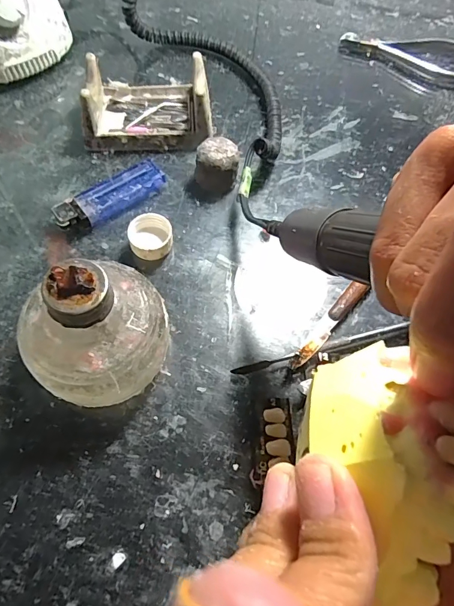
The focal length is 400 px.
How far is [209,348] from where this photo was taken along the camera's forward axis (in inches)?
9.70

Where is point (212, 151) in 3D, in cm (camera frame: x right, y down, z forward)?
(-1.0, -10.5, 27.8)

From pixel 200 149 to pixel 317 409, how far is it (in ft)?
0.753

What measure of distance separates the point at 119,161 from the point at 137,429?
0.203 meters

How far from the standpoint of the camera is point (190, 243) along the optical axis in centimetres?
28.0

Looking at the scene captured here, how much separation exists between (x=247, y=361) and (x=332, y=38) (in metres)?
0.342

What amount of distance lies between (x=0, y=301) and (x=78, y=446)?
0.107m

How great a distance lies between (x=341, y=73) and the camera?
37.2cm

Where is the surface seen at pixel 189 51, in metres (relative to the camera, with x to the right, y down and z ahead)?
(-0.035, -0.235, 0.371)

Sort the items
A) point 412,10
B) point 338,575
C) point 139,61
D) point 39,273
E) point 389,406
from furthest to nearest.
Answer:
point 412,10
point 139,61
point 39,273
point 389,406
point 338,575

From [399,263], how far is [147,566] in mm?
182

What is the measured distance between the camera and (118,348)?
0.635 feet

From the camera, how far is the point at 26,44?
31.8 cm

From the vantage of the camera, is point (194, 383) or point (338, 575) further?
point (194, 383)

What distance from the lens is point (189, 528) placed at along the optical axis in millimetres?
201

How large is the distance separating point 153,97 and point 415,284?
0.988 ft

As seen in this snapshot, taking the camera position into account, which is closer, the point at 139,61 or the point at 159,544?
the point at 159,544

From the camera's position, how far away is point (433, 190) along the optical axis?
0.366ft

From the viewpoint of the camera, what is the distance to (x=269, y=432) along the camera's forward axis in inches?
8.57

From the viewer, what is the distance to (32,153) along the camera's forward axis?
0.305 m

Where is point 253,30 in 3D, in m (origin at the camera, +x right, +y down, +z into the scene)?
(0.026, -0.268, 0.395)

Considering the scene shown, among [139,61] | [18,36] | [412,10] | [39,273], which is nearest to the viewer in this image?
[39,273]

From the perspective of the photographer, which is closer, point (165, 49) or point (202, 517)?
point (202, 517)
